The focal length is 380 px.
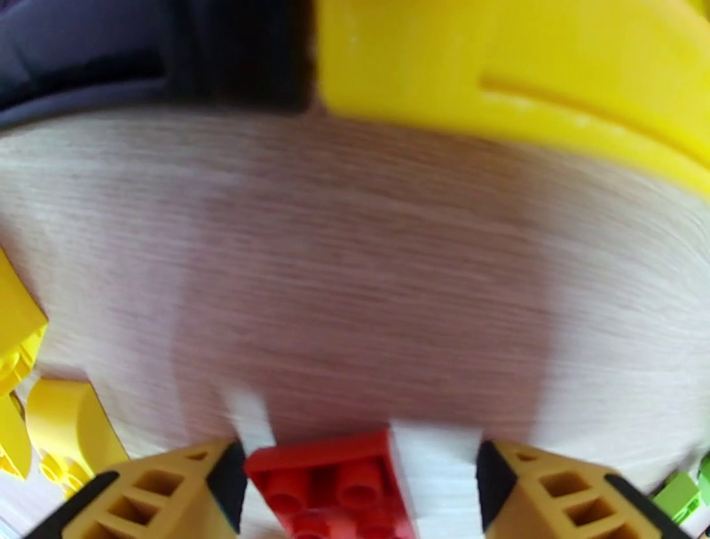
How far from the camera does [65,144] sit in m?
0.07

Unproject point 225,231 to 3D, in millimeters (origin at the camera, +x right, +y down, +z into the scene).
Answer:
(-27, -9, 73)

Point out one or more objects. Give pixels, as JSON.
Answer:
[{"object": "red lego", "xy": [327, 483]}]

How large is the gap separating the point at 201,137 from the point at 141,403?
73mm

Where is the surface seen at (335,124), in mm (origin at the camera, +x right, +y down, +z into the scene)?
(-4, -29, 66)

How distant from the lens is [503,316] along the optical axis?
0.08m

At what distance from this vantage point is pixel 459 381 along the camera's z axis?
83mm

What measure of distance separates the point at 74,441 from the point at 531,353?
4.97 inches

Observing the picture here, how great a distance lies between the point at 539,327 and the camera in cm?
7.9

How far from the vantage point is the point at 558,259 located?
0.244 ft

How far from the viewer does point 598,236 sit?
0.07m

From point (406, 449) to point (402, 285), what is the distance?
4.6 cm

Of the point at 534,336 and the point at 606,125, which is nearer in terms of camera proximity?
the point at 606,125

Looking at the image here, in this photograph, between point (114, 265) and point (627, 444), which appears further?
point (627, 444)

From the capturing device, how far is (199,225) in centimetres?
7.2

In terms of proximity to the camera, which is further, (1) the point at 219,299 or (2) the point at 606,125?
(1) the point at 219,299

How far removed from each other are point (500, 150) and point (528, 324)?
0.129ft

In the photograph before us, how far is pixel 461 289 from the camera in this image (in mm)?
76
